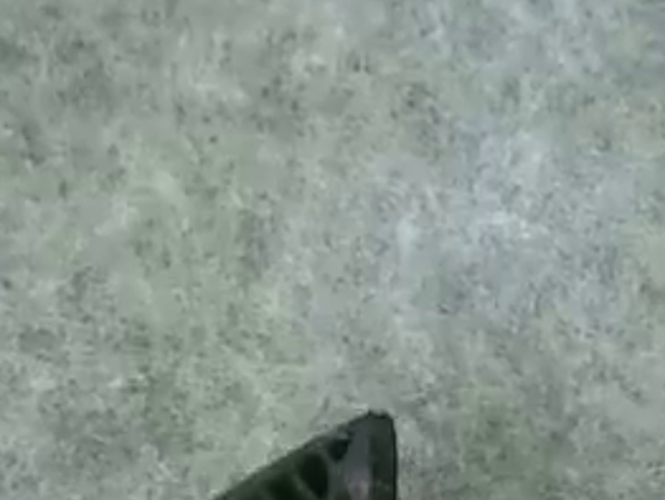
Q1. Compute the depth of the point at (105, 123) in camera coordinates.
[A] 8.8 cm
[B] 16.0 cm
A1. [B]

Q2. Say the depth of the point at (343, 277).
[A] 64.7 cm
[B] 32.4 cm
[C] 16.2 cm
[D] 8.1 cm
A2. [C]

Q3. The point at (105, 333): more than 10 cm from the lens or not?
[A] No
[B] Yes
A3. [B]

Q4. I'd like the distance from the camera to the point at (308, 407).
[A] 23.6 cm
[B] 16.0 cm
A4. [B]

Q5. In this picture, how far from the camera is the point at (328, 196)?
[A] 26.6 cm
[B] 9.9 cm
[C] 16.3 cm
A5. [C]

Q6. Kindly provide the distance between the point at (328, 196) and the point at (219, 427).
[A] 3.5 cm
[B] 1.0 cm
[C] 2.3 cm
[D] 1.5 cm
A6. [A]

Q7. What's the as-the-crow-flies distance from the point at (430, 364) to the point at (105, 333)?
[A] 4.5 cm
[B] 9.0 cm
A7. [A]

